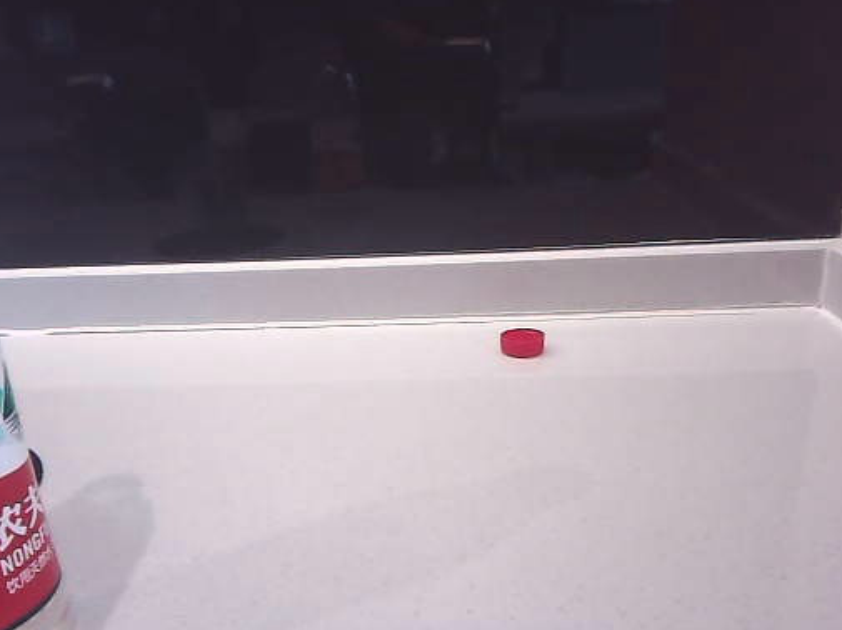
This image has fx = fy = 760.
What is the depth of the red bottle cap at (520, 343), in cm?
56.6
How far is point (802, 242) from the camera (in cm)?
62.6
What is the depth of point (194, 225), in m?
0.660
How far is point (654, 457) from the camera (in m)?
0.415
